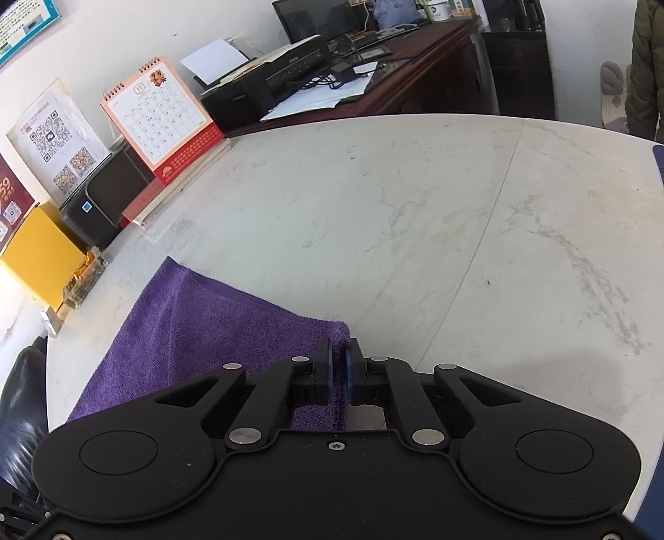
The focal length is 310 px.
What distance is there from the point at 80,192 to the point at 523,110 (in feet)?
5.792

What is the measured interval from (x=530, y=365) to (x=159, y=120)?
2.268ft

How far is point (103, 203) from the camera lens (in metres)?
0.586

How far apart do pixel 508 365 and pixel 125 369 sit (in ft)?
1.144

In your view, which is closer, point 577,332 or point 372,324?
point 577,332

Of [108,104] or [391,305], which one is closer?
[391,305]

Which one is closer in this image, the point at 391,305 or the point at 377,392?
the point at 377,392

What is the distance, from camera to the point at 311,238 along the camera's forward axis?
11.19 inches

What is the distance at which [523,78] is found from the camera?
40.86 inches

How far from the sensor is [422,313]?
188 millimetres

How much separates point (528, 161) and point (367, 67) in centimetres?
68.2

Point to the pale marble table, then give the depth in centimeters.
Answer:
(415, 232), 23.5 centimeters

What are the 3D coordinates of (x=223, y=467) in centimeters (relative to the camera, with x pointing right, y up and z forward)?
(-2.2, -3.8, 4.9)

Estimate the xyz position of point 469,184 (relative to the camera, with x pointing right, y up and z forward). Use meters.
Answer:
(0.116, 0.076, 0.245)

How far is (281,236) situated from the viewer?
0.305 meters

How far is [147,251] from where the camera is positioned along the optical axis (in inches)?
17.97

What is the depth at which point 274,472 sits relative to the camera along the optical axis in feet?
0.161

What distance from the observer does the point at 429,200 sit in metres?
0.253
